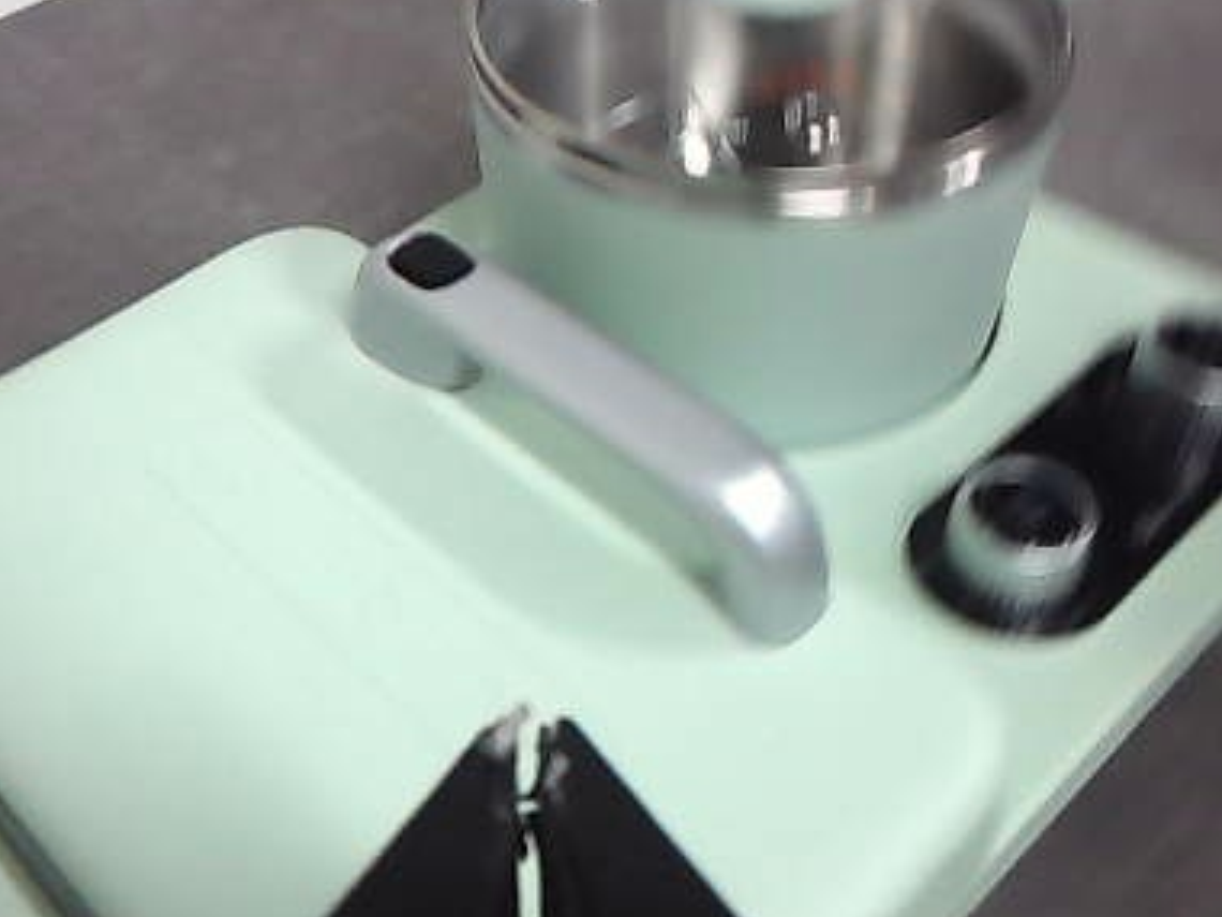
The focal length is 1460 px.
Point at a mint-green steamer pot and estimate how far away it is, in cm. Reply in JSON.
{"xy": [821, 291], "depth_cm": 35.1}
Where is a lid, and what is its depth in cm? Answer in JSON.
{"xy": [757, 33], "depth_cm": 37.3}
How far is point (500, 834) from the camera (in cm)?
9.9
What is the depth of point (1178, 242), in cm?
53.4
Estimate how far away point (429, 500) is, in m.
0.348
